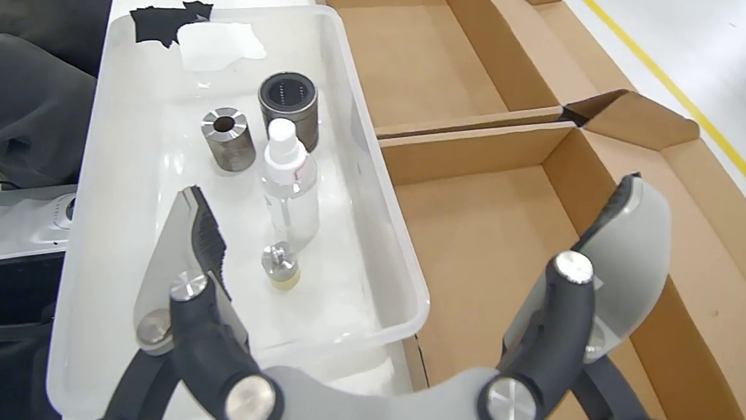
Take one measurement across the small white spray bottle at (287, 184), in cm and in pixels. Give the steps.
Physical size ~ 3.5 cm
Edges: (263, 185), (316, 183)
Size in the image = sqrt((316 - 263)**2 + (185 - 183)**2) = 53 px
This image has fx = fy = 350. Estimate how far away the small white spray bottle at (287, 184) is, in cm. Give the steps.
Distance from the camera = focal length * physical size / size in the image = 350 * 3.5 / 53 = 23.1 cm
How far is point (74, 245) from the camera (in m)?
0.188
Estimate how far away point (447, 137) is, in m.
0.314
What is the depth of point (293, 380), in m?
0.061
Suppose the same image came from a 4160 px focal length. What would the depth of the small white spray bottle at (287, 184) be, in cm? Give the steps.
Distance from the camera = focal length * physical size / size in the image = 4160 * 3.5 / 53 = 274.7 cm
